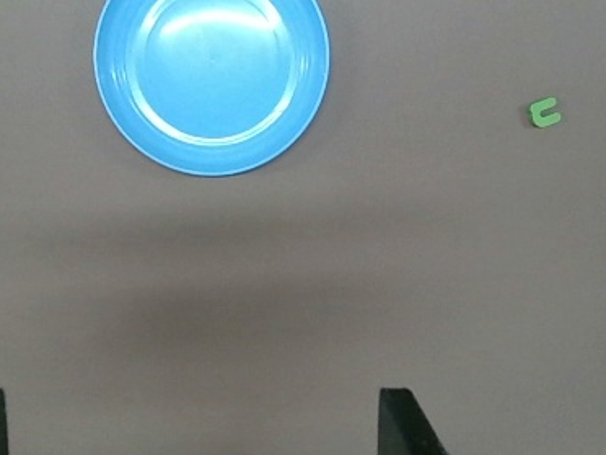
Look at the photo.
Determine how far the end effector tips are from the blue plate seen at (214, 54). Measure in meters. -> 0.414
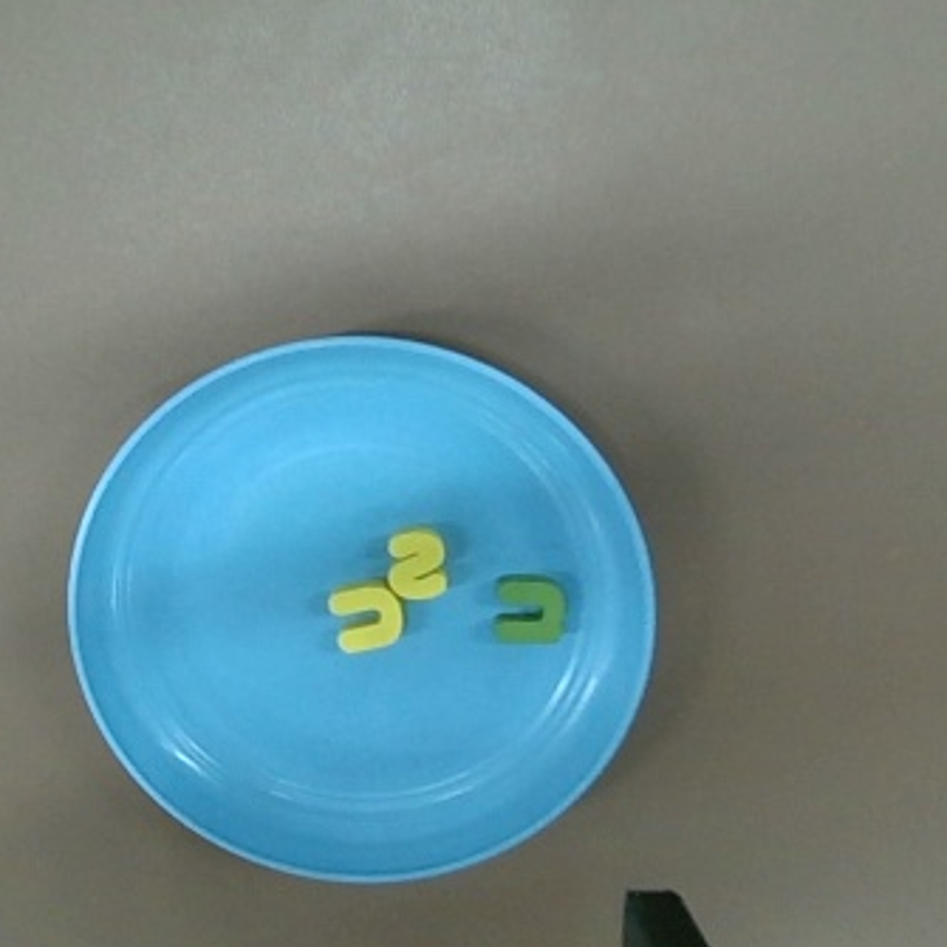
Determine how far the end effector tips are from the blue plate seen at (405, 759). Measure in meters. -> 0.240
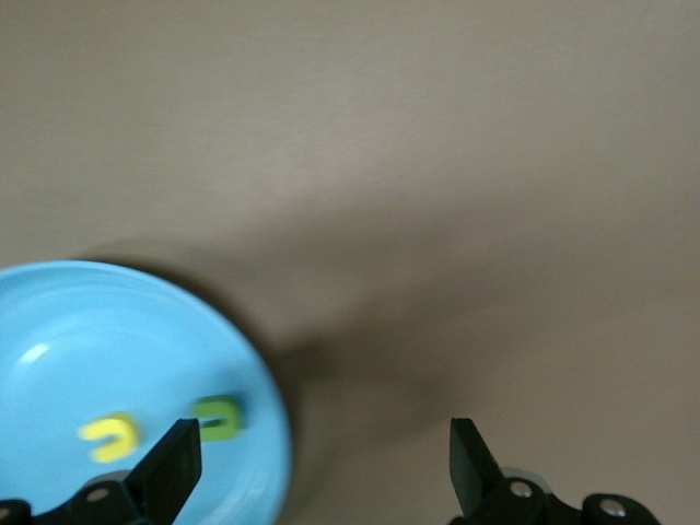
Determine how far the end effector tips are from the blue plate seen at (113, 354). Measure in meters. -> 0.134
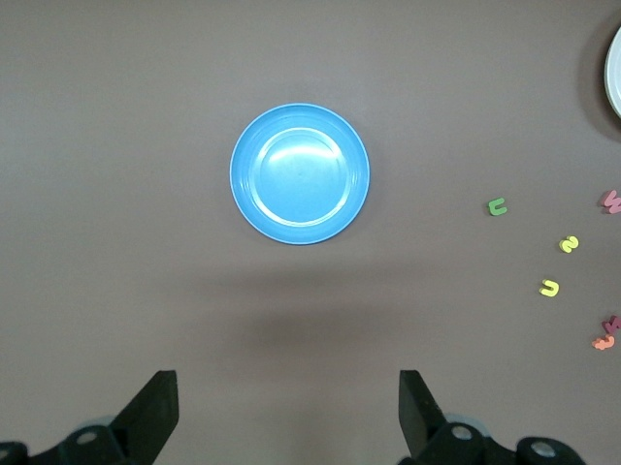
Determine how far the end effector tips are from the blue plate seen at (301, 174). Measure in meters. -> 0.415
